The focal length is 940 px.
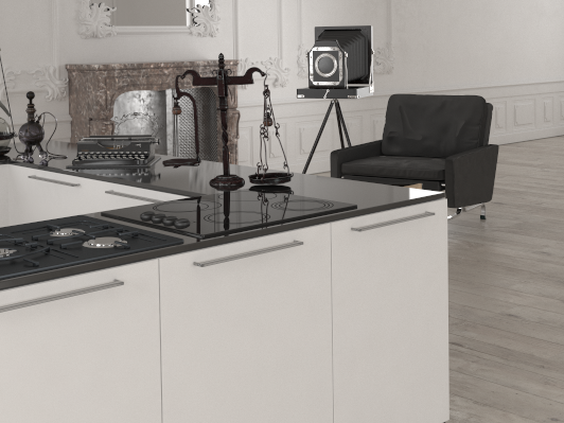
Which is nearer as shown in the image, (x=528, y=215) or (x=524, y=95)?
(x=528, y=215)

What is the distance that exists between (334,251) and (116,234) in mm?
669

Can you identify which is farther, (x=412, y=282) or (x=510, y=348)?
(x=510, y=348)

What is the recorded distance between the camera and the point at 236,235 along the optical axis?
2.60m

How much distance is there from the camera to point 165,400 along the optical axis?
249cm

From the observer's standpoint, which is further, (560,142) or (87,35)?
(560,142)

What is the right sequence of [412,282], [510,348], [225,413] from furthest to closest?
[510,348], [412,282], [225,413]

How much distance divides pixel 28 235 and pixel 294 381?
34.2 inches

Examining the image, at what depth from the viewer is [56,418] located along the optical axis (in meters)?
2.27

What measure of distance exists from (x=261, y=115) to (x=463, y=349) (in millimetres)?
5212

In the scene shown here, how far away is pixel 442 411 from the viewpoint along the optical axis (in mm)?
3336

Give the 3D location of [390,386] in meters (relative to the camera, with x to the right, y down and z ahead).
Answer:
(0.35, 0.55, 3.12)

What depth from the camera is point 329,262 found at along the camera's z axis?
286 centimetres

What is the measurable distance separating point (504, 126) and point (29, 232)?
10340 mm

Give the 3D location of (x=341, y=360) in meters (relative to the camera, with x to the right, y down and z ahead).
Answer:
(0.18, 0.45, 2.94)

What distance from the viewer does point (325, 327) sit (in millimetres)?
2877

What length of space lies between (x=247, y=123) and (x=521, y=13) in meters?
5.02

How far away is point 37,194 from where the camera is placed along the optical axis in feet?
13.5

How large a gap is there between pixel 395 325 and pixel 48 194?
172 centimetres

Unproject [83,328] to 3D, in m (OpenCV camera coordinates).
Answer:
(-0.47, 0.27, 2.28)

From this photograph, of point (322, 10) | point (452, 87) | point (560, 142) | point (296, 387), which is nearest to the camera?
point (296, 387)

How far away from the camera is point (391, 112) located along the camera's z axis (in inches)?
295

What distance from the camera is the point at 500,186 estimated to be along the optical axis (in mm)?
8956
